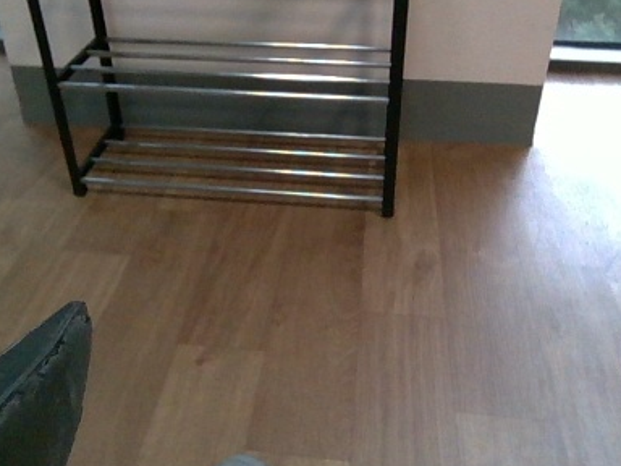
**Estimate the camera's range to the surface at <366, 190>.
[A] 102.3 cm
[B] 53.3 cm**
A

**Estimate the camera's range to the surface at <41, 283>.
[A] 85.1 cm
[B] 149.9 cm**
A

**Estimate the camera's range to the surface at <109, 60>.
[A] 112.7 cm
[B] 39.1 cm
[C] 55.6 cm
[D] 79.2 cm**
A

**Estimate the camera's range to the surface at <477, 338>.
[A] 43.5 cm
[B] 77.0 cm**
B

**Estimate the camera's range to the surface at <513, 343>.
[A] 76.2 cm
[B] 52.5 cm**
A

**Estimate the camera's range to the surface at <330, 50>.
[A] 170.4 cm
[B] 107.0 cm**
B

